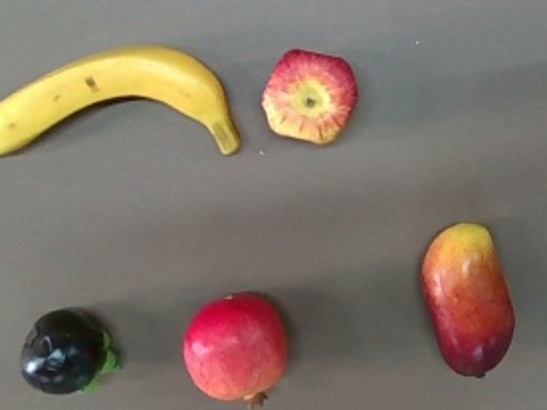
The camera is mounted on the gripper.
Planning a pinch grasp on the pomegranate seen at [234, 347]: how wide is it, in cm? 7.8
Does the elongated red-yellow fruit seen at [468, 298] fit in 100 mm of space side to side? yep
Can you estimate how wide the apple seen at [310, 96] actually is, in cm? 6.3
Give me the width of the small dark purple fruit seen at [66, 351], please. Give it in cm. 7.0
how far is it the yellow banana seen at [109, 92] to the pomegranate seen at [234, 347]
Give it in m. 0.203
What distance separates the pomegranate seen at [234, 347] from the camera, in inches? 22.0
